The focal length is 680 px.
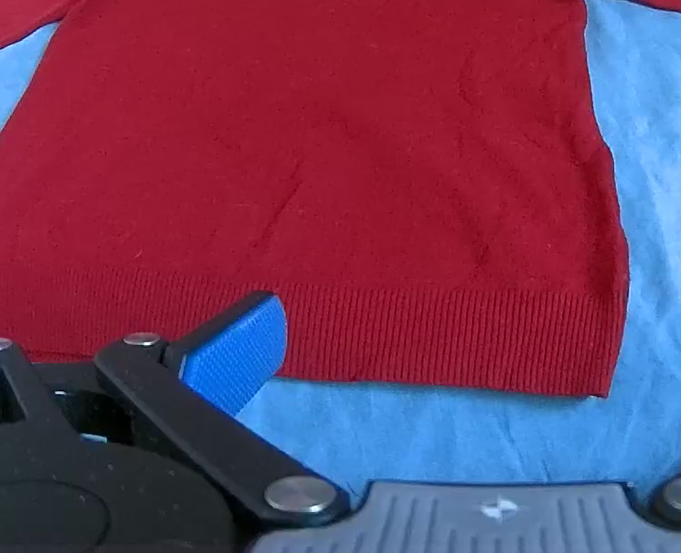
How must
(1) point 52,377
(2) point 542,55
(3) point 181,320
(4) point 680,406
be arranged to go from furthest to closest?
(2) point 542,55
(3) point 181,320
(4) point 680,406
(1) point 52,377

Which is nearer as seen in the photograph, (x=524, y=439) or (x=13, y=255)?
(x=524, y=439)

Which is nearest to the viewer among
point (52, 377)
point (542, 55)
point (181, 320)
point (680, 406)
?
point (52, 377)

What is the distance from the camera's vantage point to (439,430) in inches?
11.87

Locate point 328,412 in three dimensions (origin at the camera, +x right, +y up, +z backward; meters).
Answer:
(-0.007, -0.064, -0.317)

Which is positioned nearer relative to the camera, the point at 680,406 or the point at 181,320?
the point at 680,406

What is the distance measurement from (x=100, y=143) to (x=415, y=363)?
26.0cm

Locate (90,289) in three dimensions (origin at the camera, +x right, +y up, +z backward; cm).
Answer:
(-14.1, -1.1, -36.4)

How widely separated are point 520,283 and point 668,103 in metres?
0.171

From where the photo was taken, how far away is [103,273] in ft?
1.210

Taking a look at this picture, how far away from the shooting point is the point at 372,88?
1.377 ft

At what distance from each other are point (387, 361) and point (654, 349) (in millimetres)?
127

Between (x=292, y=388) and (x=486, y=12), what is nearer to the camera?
(x=292, y=388)

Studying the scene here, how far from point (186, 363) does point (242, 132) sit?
0.332 meters

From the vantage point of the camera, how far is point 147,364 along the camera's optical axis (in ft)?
0.309

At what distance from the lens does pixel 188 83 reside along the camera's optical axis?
1.490ft

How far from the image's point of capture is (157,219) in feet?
1.260

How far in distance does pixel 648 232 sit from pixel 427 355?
135 mm

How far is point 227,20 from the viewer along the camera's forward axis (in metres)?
0.498

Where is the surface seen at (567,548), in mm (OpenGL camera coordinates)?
(18, -25, -54)

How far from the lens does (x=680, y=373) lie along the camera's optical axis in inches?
11.32

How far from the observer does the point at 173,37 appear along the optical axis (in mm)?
494

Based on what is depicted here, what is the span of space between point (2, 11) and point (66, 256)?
358 mm
